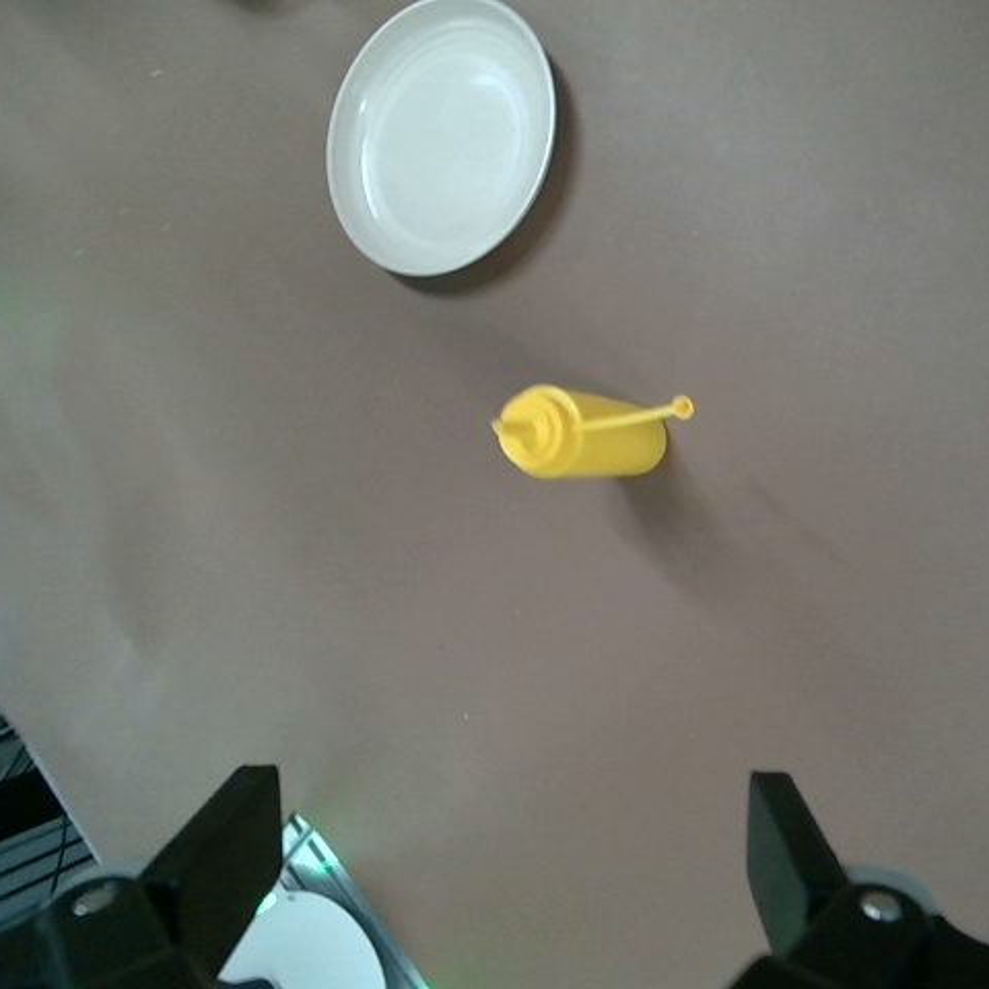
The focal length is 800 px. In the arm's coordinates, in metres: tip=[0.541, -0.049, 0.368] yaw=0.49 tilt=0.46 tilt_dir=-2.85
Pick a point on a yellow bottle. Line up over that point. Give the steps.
Yellow bottle: pixel (557, 431)
Spot straight below the gripper: (811, 577)
Gap right in the image ≈ -0.102 m
Gap up in the image ≈ 0.086 m
Image right, in the arm's axes = (cos(yaw), sin(yaw)) = (cos(0.49), sin(0.49)) = (0.882, 0.471)
Image up, in the arm's axes = (-sin(yaw), cos(yaw)) = (-0.471, 0.882)
Move = gap right · image right + gap up · image up = -0.102 · (0.882, 0.471) + 0.086 · (-0.471, 0.882) = (-0.130, 0.028) m
Goal = tip + move = (0.541, -0.049) + (-0.130, 0.028) = (0.411, -0.021) m
Length of the move = √((-0.130)² + 0.028²) = 0.133 m
Lined up before moving (within 0.02 m)? 0.133 ≥ 0.02, so no
